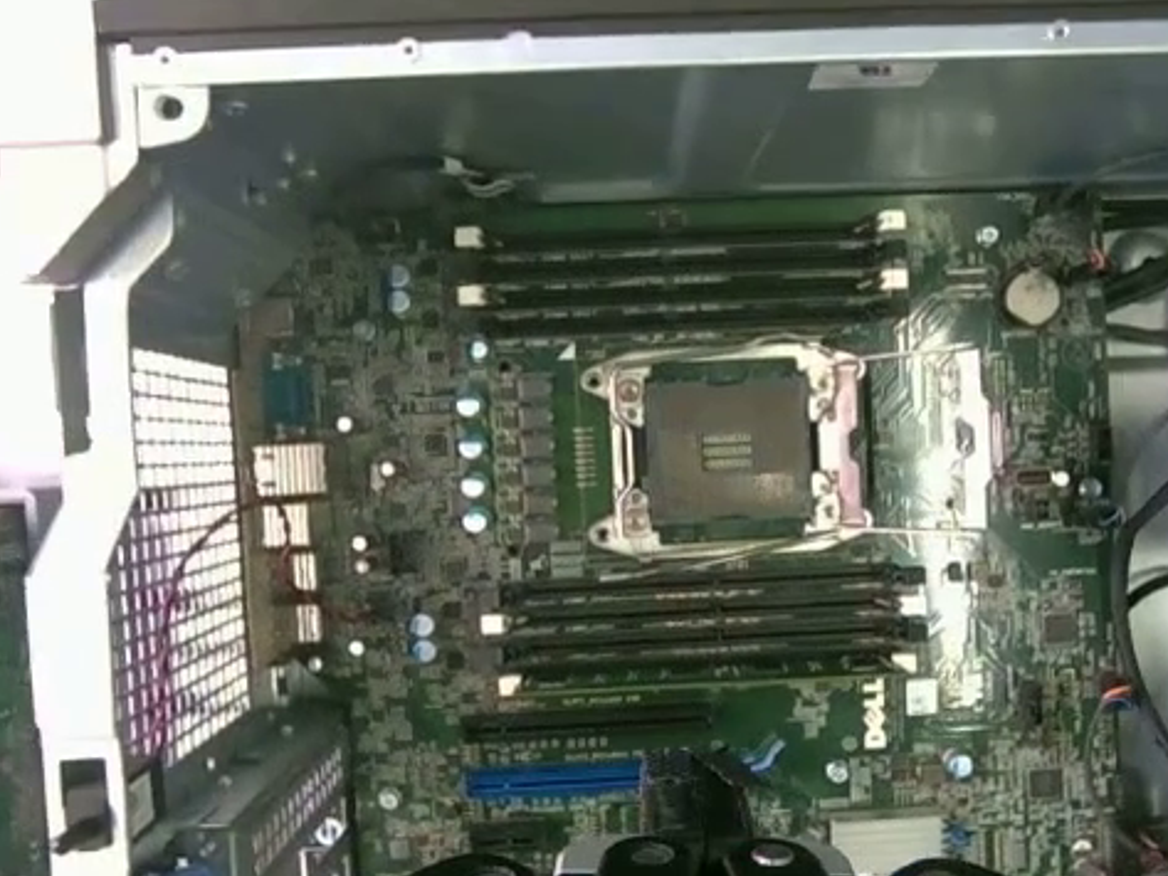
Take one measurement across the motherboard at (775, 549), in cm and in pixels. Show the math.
Physical size ≈ 30.2 cm
Endpoints: (262, 549), (1105, 549)
Apparent size = 1105 - 262 = 843 px
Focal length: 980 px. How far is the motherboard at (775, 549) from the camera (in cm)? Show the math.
Distance from the camera = focal length * physical size / apparent size = 980 * 30.2 / 843 = 35.1 cm
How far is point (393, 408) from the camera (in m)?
0.35
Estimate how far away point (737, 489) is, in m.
0.35
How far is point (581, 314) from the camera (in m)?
0.35
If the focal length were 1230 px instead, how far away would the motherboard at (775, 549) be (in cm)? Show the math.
Distance from the camera = focal length * physical size / apparent size = 1230 * 30.2 / 843 = 44.1 cm
